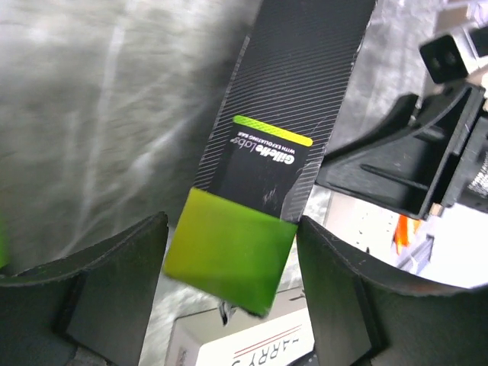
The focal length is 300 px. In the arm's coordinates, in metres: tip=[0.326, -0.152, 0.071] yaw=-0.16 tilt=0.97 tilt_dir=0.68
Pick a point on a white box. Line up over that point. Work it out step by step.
White box: pixel (273, 341)
Going straight down, the gripper lands at: (231, 220)
Error right in the image ≈ 0.079 m
Error up in the image ≈ -0.138 m
Image right, in the arm's axes = (cos(yaw), sin(yaw)) = (cos(-0.16), sin(-0.16)) = (0.987, -0.159)
Image up, in the arm's axes = (-sin(yaw), cos(yaw)) = (0.159, 0.987)
Move = error right * image right + error up * image up = 0.079 * (0.987, -0.159) + (-0.138) * (0.159, 0.987) = (0.056, -0.149) m
Goal = tip + move = (0.326, -0.152) + (0.056, -0.149) = (0.382, -0.301) m
Length of the move = sqrt(0.056^2 + (-0.149)^2) = 0.159 m
Lined up already (within 0.02 m)? 0.159 >= 0.02, so no
